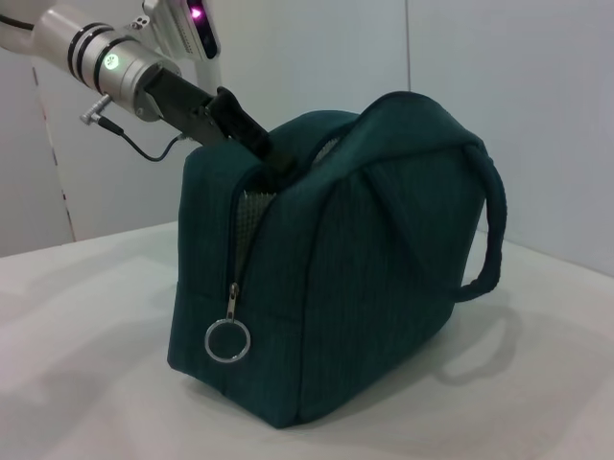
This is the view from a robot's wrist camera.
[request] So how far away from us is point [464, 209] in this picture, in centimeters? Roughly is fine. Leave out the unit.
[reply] 42
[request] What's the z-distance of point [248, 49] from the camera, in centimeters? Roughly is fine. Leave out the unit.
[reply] 117
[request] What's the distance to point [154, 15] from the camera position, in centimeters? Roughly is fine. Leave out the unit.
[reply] 56
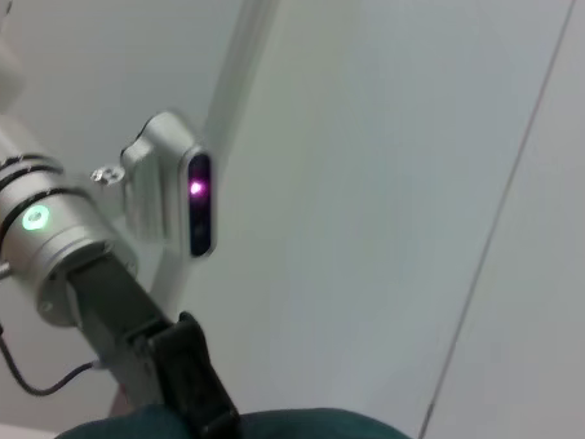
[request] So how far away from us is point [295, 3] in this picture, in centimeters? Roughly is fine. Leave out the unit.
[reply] 118
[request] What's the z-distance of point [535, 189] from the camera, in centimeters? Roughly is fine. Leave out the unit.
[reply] 65
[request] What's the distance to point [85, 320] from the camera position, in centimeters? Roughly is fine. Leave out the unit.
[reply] 42
